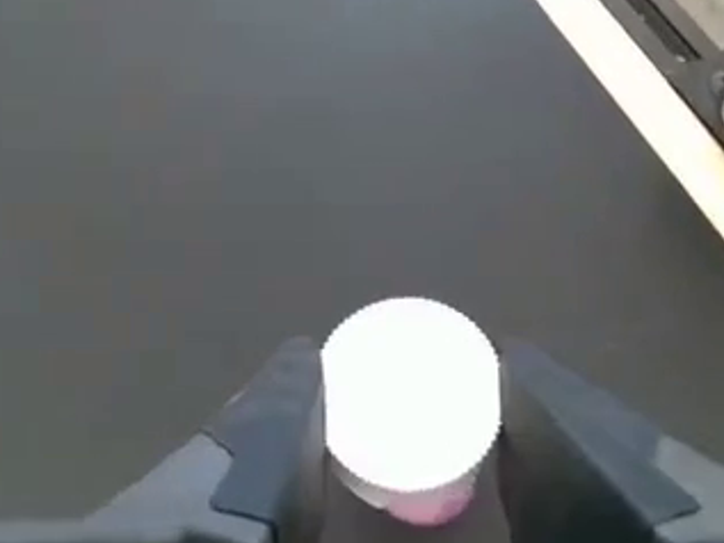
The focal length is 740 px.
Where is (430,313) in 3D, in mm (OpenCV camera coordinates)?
(10, 6, 108)

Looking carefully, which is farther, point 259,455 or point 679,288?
point 679,288

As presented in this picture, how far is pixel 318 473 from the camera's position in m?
0.087

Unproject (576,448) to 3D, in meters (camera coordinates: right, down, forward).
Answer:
(0.021, 0.017, 0.073)

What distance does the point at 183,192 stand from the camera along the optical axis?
0.611 ft

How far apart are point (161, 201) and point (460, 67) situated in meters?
0.089

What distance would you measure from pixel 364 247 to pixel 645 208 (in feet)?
0.231

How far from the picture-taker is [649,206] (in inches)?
7.28

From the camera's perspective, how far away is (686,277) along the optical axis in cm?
17.7

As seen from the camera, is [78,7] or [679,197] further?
[78,7]

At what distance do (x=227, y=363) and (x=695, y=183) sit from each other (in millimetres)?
124

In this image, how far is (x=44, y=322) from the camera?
6.75 inches

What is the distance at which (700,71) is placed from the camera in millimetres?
202

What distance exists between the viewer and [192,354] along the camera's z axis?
16.8cm

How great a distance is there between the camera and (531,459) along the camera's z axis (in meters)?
0.085

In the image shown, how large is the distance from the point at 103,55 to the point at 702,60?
0.546ft

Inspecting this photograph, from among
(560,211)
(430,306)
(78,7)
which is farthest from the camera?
(78,7)

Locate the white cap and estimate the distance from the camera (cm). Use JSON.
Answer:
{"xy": [409, 388], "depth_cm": 10.3}
